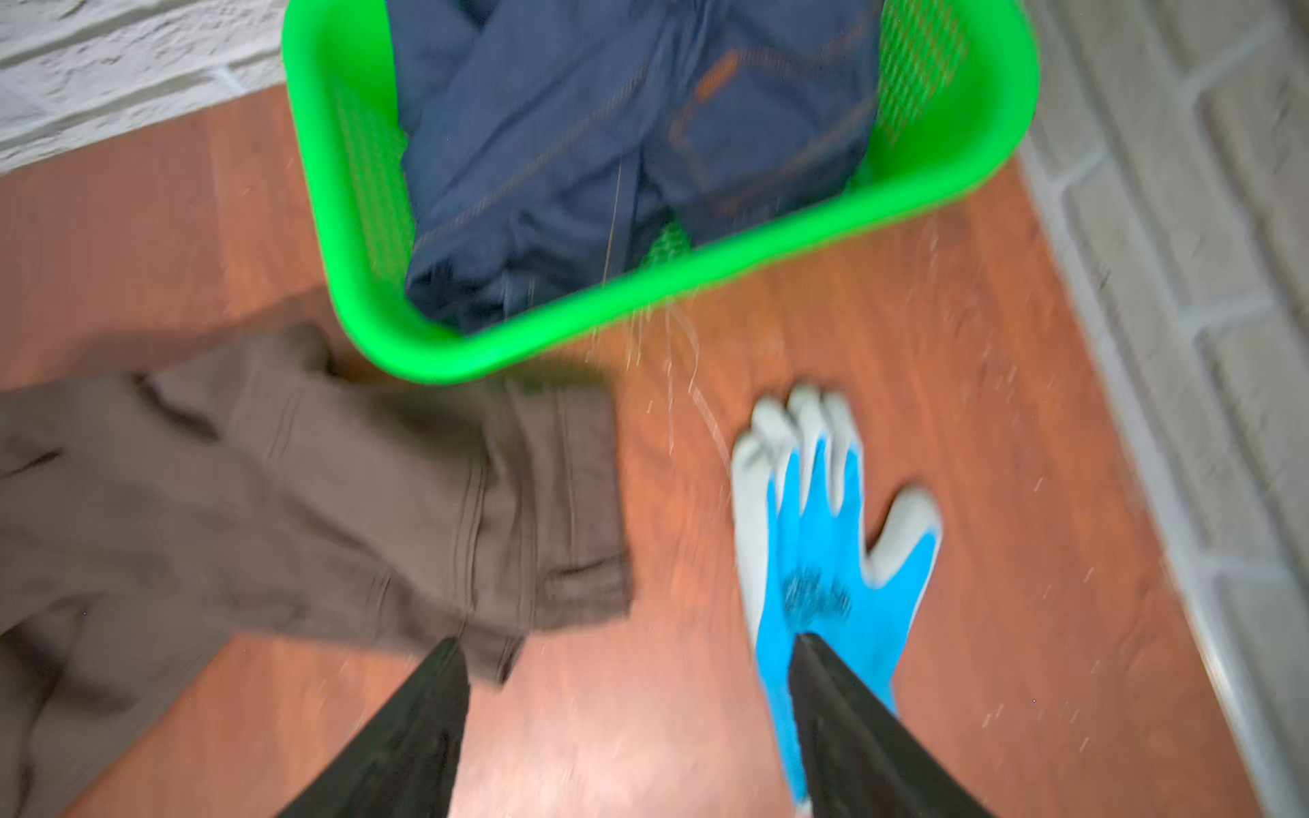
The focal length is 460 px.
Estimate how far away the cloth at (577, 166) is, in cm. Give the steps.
Physical size ~ 28.9 cm
Endpoints: (403, 166), (857, 166)
Apparent size = 857 - 403 = 454 px
Depth = focal length * physical size / apparent size = 460 * 28.9 / 454 = 29.3 cm
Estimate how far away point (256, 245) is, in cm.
36.5
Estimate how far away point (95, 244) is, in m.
0.379
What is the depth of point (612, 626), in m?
0.301
